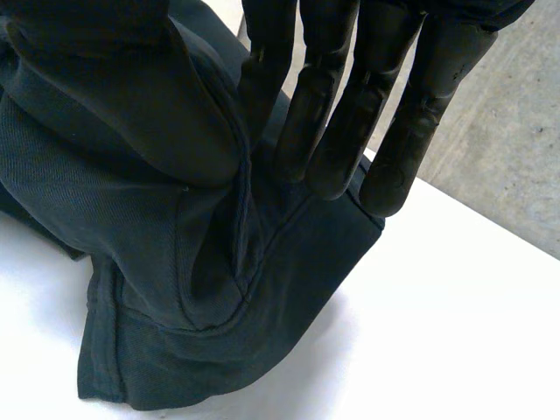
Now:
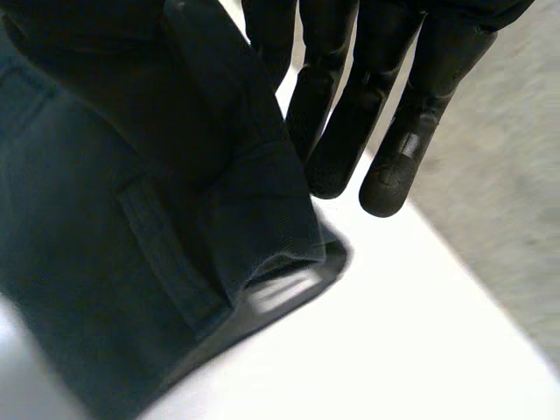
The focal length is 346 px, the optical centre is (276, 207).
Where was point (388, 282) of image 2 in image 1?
out of view
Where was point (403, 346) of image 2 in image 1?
out of view
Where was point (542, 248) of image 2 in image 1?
out of view
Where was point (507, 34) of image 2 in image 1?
out of view
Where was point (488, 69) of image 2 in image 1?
out of view
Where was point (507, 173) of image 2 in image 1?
out of view
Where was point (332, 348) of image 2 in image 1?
out of view
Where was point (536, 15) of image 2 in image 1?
out of view
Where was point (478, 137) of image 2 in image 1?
out of view
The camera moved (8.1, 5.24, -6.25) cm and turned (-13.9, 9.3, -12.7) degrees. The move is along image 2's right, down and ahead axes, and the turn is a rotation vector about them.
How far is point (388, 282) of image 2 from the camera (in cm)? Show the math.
In image 1: out of view, so can't triangulate
Depth ≈ 41.1 cm
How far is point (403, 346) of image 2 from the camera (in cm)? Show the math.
In image 1: out of view, so can't triangulate
Depth ≈ 35.0 cm
